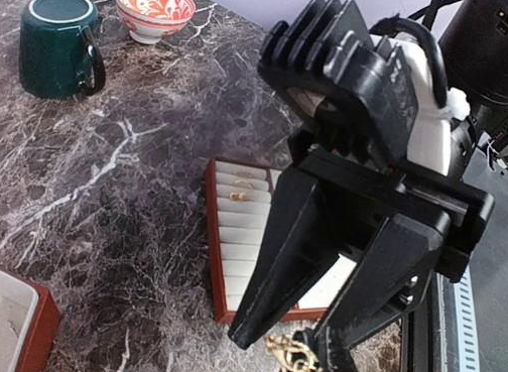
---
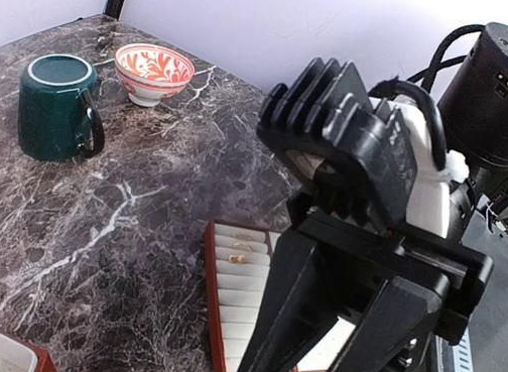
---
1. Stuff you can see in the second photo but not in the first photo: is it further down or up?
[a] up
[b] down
[a]
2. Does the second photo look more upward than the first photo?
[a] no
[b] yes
[b]
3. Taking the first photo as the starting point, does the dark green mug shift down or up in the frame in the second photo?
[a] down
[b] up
[a]
